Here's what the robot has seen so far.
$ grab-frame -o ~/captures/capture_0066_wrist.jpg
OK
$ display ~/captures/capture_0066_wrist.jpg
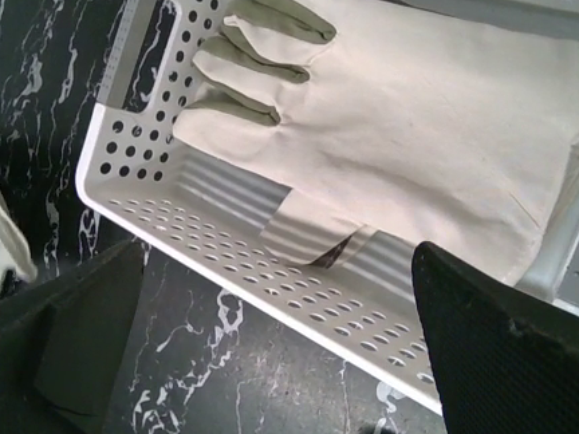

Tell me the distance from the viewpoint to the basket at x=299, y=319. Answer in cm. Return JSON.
{"value_cm": 26.1}
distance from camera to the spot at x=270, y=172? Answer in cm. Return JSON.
{"value_cm": 32.4}
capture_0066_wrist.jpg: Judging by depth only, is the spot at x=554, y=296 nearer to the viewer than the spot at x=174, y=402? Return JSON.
{"value": true}
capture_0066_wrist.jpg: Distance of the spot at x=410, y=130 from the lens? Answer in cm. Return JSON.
{"value_cm": 29.6}
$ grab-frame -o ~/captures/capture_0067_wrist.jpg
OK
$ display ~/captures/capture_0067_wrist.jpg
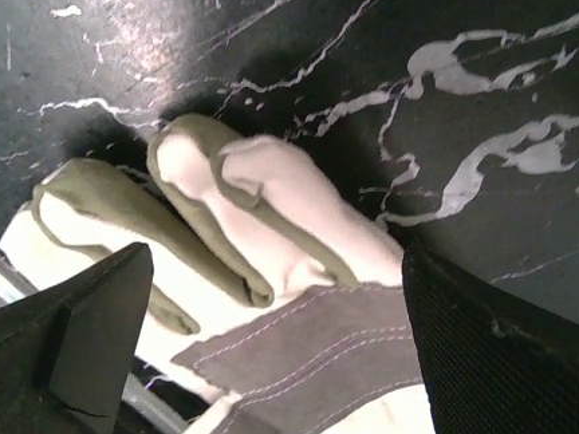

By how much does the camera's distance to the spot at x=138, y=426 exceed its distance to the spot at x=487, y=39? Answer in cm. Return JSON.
{"value_cm": 13.4}
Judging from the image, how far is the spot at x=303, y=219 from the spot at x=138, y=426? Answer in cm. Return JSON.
{"value_cm": 18.4}
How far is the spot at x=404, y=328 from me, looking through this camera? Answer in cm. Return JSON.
{"value_cm": 21.2}
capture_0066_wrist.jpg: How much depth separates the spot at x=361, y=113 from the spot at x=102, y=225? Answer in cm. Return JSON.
{"value_cm": 14.3}
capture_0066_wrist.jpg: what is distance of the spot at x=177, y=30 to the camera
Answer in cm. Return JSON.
{"value_cm": 35.3}
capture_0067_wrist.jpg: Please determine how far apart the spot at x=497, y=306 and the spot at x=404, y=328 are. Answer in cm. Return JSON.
{"value_cm": 12.0}
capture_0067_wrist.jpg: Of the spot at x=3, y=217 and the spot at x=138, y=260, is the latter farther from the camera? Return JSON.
{"value": false}
